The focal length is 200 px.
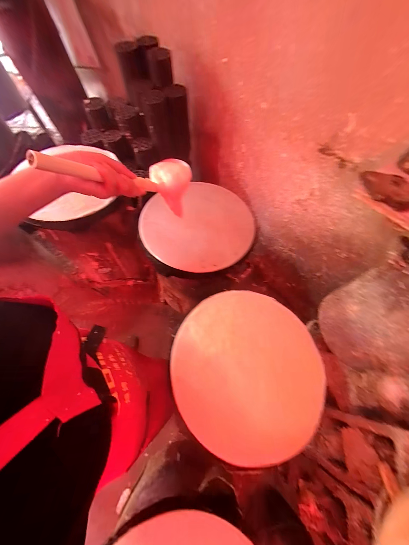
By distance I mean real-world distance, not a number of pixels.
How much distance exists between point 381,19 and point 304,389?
947 mm

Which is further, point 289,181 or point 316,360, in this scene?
point 289,181

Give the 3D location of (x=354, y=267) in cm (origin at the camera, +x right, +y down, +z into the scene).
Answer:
(68.7, -2.1, 93.3)

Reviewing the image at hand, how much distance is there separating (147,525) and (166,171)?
71.5cm

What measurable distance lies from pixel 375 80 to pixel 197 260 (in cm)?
73.4

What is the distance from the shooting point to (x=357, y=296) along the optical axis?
26.97 inches

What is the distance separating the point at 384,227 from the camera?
0.776 metres

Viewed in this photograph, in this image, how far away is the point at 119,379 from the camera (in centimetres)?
38.0

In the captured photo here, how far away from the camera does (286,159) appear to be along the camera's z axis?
2.884 ft

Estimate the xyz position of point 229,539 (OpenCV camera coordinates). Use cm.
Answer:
(4.6, 48.8, 37.2)

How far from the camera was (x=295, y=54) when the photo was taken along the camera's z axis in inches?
25.58

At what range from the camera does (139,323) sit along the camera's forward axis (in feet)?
4.275

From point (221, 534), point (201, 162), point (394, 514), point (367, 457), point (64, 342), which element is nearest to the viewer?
point (64, 342)

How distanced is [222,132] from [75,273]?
4.170ft

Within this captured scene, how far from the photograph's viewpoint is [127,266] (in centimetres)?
101.0

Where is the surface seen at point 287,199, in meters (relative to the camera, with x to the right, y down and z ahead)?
(0.405, -0.359, 1.000)

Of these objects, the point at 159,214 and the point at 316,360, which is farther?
the point at 159,214

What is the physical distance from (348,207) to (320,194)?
0.401 feet

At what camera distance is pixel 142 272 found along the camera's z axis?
3.520 feet

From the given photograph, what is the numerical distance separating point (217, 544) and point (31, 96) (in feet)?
8.747

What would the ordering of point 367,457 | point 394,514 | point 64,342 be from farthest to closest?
point 367,457 → point 394,514 → point 64,342

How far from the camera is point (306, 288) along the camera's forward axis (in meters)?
1.248

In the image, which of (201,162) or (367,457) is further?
(201,162)
